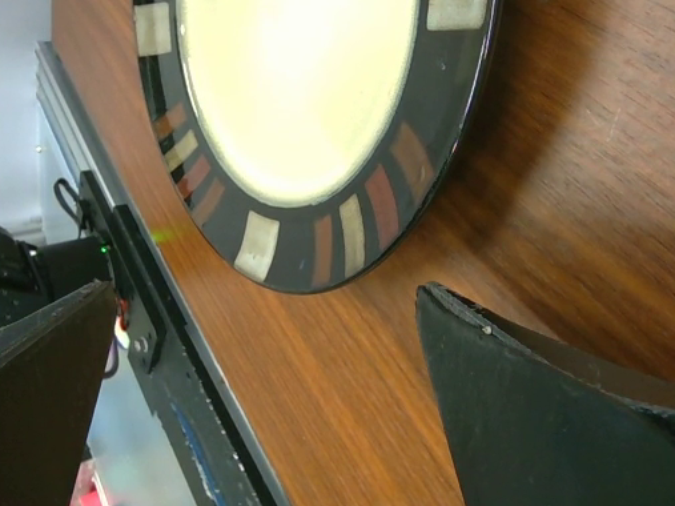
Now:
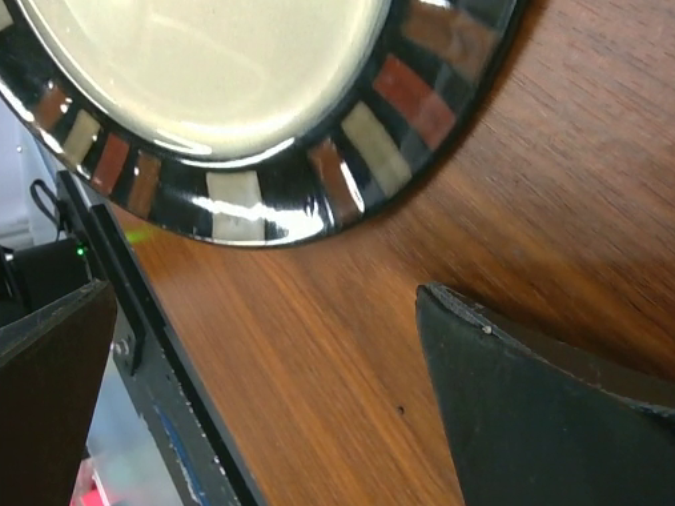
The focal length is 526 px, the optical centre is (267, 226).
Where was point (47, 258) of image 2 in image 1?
[71, 255]
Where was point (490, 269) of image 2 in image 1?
[537, 265]
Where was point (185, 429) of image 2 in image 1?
[203, 426]
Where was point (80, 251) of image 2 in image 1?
[103, 249]
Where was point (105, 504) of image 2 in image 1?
[105, 505]
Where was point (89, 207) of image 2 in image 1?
[113, 207]
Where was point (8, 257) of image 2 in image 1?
[32, 253]
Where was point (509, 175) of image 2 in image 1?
[560, 178]
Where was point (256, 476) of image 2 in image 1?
[277, 470]
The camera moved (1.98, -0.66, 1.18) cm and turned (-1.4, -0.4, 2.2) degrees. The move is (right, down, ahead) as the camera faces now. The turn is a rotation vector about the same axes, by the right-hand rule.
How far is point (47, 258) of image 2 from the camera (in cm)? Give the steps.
Same point in image 1: (71, 255)
Lens distortion: small
Corrected for the turn = (71, 255) rotated by (1.4, 0.4, -2.2) degrees = (76, 249)
Shift in x = 76 - 47 = 29 px
Pixels from centre = 76 - 267 = -191 px
Depth = (focal length * move right - pixels from centre * move ahead) / shift = (526 * 1.98 - (-191) * 1.18) / 29 = (1041.48 - (-225.38)) / 29 = 1266.86 / 29 = 43.7 cm
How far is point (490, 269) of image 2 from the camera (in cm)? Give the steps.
Same point in image 1: (537, 265)
Lens distortion: small
Corrected for the turn = (537, 265) rotated by (1.4, 0.4, -2.2) degrees = (542, 242)
Shift in x = 542 - 490 = 52 px
Pixels from centre = 542 - 267 = 275 px
Depth = (focal length * move right - pixels from centre * move ahead) / shift = (526 * 1.98 - 275 * 1.18) / 52 = (1041.48 - 324.5) / 52 = 716.98 / 52 = 13.8 cm
